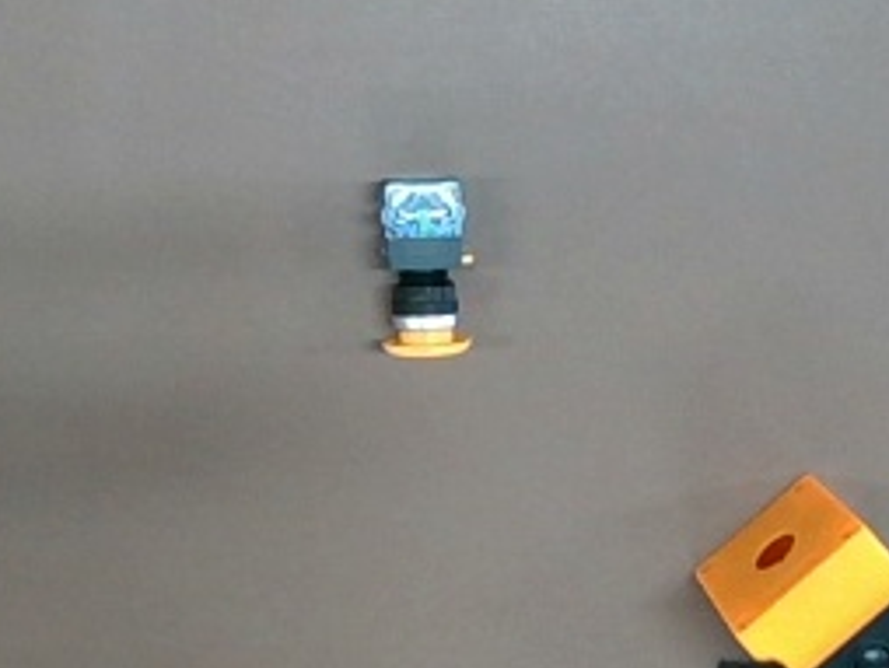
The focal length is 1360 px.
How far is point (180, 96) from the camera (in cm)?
59.6
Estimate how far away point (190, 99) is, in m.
0.596
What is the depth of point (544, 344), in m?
0.615
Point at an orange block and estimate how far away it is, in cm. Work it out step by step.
Location: (799, 578)
Edge pixels: (737, 638), (864, 523)
Apparent span = √((864 - 737)² + (638 - 523)²) = 171 px
True span ≈ 7.1 cm
Depth = focal length · true span / apparent span = 1360 · 7.1 / 171 = 56.5 cm
